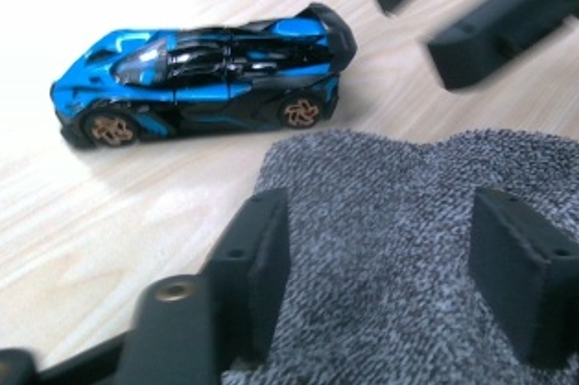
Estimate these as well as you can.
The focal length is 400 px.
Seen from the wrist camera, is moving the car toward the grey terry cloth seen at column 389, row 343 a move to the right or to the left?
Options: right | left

right

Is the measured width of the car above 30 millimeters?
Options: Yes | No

Yes

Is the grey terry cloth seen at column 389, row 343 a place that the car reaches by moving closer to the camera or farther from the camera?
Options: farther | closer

closer

